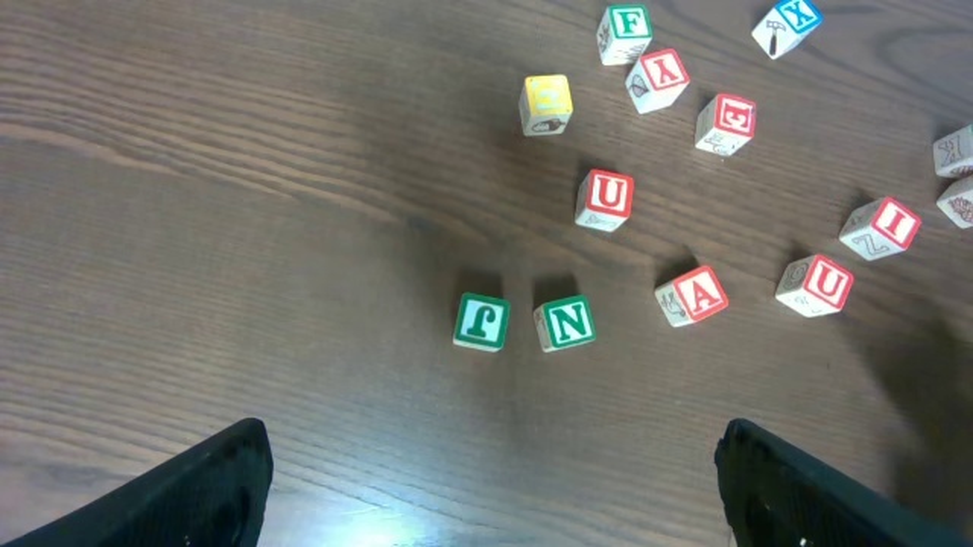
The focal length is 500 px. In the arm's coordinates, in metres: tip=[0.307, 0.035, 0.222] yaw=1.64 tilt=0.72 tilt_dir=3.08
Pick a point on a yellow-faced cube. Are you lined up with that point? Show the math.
Yellow-faced cube: at (545, 104)
Going straight down, the gripper lands at: (445, 417)
Offset right in the picture ≈ 0.062 m
Offset up in the picture ≈ 0.212 m
Picture right, in the arm's axes = (cos(yaw), sin(yaw)) = (cos(1.64), sin(1.64)) = (-0.069, 0.998)
Picture up, in the arm's axes = (-sin(yaw), cos(yaw)) = (-0.998, -0.069)
Move = offset right × picture right + offset up × picture up = 0.062 × (-0.069, 0.998) + 0.212 × (-0.998, -0.069) = (-0.216, 0.047) m
Target = tip + move = (0.307, 0.035) + (-0.216, 0.047) = (0.091, 0.082) m
Length of the move = √((-0.216)² + 0.047²) = 0.221 m
Lined up (within 0.02 m)? 0.221 ≥ 0.02, so no
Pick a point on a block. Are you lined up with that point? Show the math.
Block: at (879, 230)
Going straight down, the gripper lands at: (445, 417)
Offset right in the picture ≈ 0.301 m
Offset up in the picture ≈ 0.129 m
Picture right, in the arm's axes = (cos(yaw), sin(yaw)) = (cos(1.64), sin(1.64)) = (-0.069, 0.998)
Picture up, in the arm's axes = (-sin(yaw), cos(yaw)) = (-0.998, -0.069)
Move = offset right × picture right + offset up × picture up = 0.301 × (-0.069, 0.998) + 0.129 × (-0.998, -0.069) = (-0.150, 0.291) m
Target = tip + move = (0.307, 0.035) + (-0.150, 0.291) = (0.157, 0.326) m
Length of the move = √((-0.150)² + 0.291²) = 0.327 m
Lined up (within 0.02 m)? 0.327 ≥ 0.02, so no
